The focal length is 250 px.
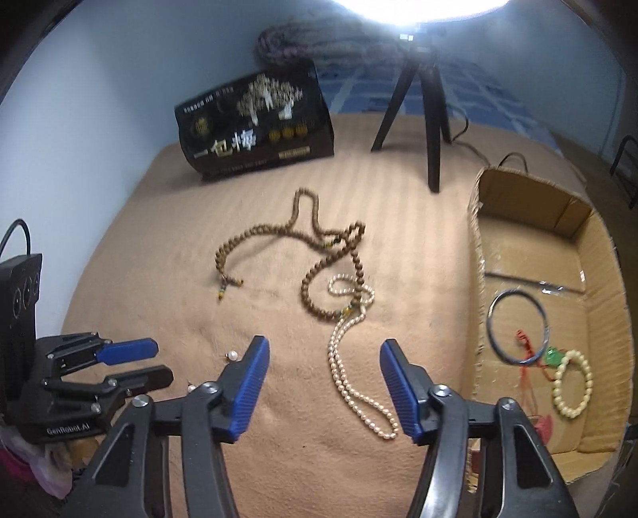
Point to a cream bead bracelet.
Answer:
[572,382]

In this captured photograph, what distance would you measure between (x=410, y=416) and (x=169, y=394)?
24.4cm

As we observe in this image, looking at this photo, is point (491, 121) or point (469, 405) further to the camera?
point (491, 121)

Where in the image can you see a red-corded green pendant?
(552, 354)

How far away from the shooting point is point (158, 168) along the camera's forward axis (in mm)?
485

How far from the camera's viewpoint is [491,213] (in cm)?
21.8

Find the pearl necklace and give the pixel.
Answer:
(342, 384)

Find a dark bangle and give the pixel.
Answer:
(518, 326)

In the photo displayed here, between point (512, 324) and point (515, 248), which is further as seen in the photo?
point (515, 248)

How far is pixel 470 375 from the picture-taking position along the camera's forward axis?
0.130 metres

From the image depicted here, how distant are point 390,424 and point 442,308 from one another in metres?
0.106

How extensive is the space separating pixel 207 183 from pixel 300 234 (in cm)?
24.3

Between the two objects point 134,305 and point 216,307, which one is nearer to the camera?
point 216,307

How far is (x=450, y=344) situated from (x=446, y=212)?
0.151 meters

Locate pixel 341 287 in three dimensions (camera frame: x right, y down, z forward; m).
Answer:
(0.019, 0.010, 0.225)

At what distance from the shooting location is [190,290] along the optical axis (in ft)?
0.862

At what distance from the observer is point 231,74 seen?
65.7 centimetres

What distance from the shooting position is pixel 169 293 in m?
0.268

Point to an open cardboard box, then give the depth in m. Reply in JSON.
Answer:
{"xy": [478, 247], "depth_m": 0.145}

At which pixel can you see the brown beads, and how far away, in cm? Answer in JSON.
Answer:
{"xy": [333, 256], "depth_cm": 24.0}

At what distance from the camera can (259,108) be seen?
11.17 inches

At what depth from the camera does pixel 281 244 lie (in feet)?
0.876

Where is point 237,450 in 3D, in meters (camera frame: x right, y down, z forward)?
(-0.072, 0.151, 0.164)
